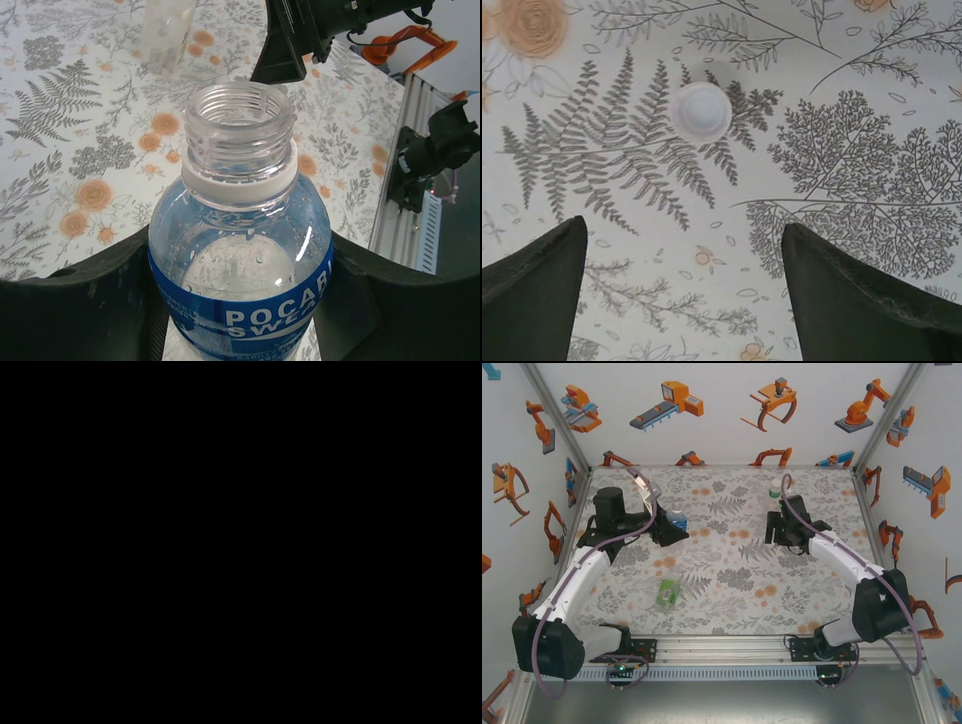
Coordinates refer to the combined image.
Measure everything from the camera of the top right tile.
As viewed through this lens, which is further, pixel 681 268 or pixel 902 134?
pixel 681 268

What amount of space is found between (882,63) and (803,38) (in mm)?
40

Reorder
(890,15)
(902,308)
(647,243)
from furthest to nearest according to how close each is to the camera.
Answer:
(647,243), (890,15), (902,308)

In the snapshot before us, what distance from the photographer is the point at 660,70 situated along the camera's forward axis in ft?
0.747

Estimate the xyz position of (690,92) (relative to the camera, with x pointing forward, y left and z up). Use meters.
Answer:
(0.219, 0.016, 0.044)

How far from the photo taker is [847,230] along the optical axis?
23.9 cm

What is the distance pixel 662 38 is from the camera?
22.4cm

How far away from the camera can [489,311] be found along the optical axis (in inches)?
2.93

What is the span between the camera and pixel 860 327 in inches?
3.29

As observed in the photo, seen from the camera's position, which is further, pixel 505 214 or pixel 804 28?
pixel 505 214

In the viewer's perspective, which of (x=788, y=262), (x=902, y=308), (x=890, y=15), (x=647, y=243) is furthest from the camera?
(x=647, y=243)

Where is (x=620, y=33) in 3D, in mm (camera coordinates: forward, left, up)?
(225, 53, 77)

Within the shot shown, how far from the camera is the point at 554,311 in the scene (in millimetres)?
110

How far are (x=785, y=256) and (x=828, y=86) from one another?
10.9cm

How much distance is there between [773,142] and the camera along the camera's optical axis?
0.232 m

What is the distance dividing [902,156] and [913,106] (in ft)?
0.081

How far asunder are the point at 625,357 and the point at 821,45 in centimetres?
21.2

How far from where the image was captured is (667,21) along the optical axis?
0.222 metres

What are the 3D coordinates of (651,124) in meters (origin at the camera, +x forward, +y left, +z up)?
(0.235, 0.038, 0.030)

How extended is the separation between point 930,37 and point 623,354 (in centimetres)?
24.3

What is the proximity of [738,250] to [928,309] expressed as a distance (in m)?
0.172

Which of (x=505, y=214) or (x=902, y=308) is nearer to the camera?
(x=902, y=308)

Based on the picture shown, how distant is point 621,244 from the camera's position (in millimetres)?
252
